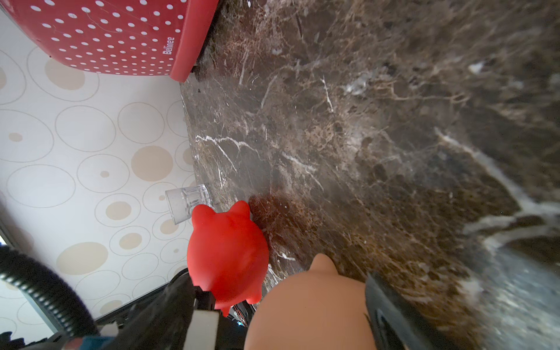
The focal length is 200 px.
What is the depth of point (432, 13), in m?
0.089
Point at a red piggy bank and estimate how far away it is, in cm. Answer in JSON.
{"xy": [228, 248], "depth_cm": 23.1}
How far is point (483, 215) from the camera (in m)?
0.090
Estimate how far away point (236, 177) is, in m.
0.323
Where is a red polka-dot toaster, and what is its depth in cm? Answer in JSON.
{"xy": [115, 37], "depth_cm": 23.2}
